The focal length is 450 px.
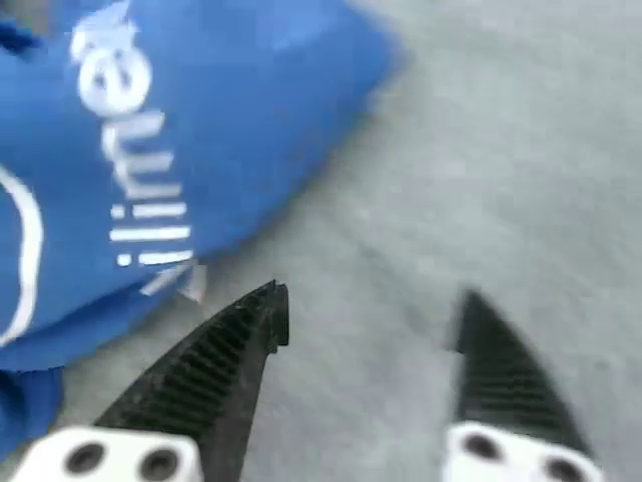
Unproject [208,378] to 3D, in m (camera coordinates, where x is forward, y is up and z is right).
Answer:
(0.095, -0.030, -0.022)

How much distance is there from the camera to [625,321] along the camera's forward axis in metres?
0.203

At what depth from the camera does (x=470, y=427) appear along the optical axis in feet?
0.255

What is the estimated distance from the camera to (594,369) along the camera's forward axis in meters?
0.209

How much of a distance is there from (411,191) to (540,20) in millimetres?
76

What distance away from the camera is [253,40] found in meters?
0.148

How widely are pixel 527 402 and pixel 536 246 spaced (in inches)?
4.72

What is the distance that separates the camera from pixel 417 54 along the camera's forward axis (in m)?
0.168

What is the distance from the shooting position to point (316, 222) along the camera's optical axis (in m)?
0.184

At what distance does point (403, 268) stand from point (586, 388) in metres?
0.107

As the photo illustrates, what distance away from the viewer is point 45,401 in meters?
0.196

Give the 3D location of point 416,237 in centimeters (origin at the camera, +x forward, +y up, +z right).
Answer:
(18.7, -0.1, 4.2)

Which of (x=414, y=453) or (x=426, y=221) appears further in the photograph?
(x=414, y=453)

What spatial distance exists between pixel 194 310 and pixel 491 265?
0.415ft

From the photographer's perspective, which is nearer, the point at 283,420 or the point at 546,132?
the point at 546,132

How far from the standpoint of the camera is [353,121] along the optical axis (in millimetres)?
172

